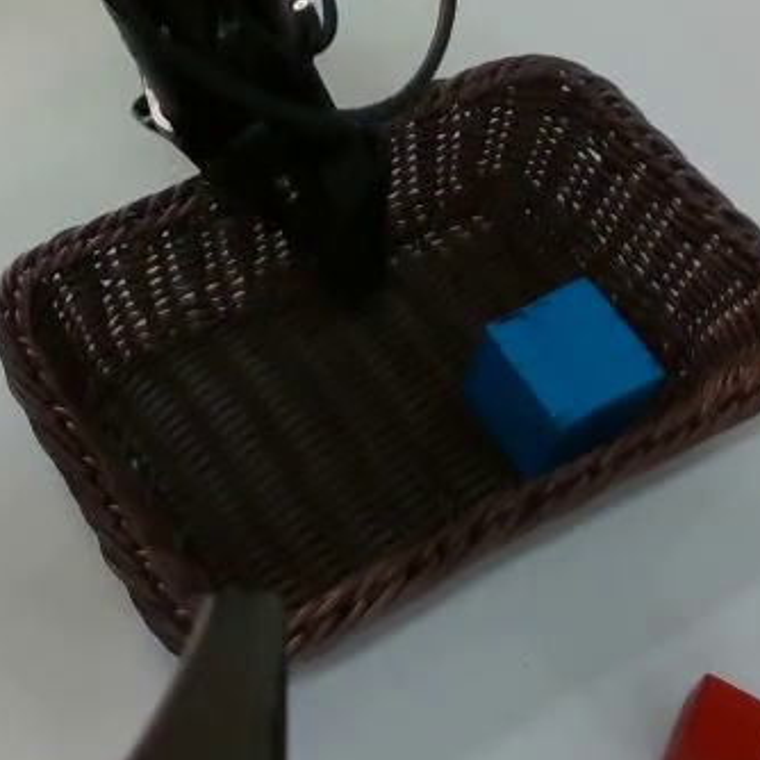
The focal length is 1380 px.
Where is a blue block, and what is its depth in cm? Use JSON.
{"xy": [563, 374], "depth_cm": 52.2}
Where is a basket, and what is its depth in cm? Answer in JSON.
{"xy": [67, 410], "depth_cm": 49.6}
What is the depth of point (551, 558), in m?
0.547
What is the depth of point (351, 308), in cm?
60.3
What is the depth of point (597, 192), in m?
0.615
